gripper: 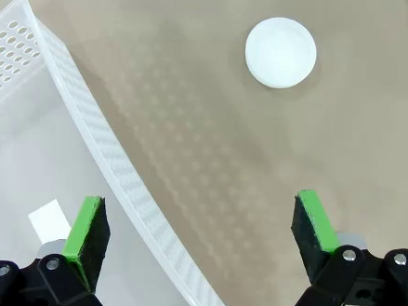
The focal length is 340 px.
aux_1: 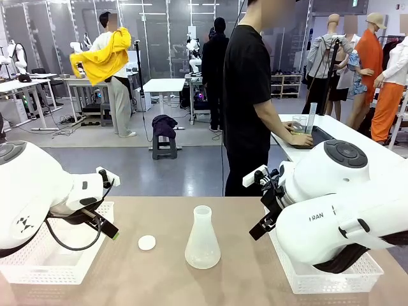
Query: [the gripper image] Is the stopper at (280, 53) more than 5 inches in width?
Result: No.
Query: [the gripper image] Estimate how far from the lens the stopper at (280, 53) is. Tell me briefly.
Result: 9.7 inches, roughly.
